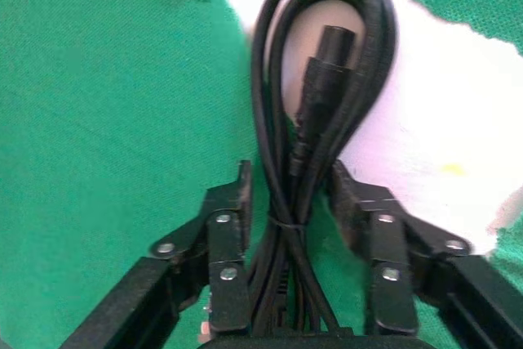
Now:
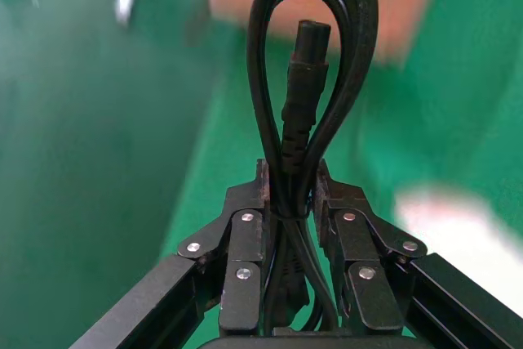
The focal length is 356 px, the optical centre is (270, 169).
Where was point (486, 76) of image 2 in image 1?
out of view
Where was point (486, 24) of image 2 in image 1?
out of view
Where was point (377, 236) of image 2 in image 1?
on the gripper
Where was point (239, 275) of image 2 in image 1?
on the gripper
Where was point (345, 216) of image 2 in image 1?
on the gripper
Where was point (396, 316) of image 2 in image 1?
on the gripper
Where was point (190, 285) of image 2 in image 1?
on the gripper
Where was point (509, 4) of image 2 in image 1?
out of view
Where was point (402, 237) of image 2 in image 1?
on the gripper
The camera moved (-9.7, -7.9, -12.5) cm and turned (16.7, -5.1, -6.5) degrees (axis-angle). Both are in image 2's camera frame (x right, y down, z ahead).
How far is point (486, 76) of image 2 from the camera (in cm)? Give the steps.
In image 1: out of view, so can't triangulate
Depth by eye ~ 26.8 cm
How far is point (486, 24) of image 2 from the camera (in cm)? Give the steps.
In image 1: out of view, so can't triangulate
Depth by eye ~ 26.7 cm
